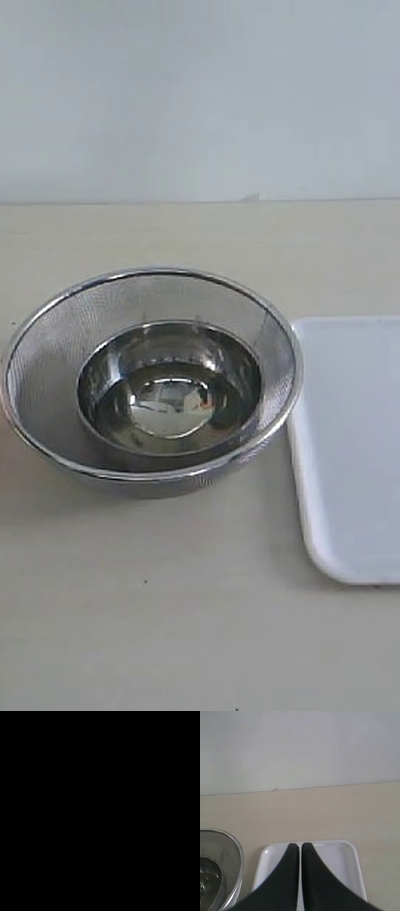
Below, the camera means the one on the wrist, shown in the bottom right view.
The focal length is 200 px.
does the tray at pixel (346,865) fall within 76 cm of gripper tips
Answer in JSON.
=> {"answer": true}
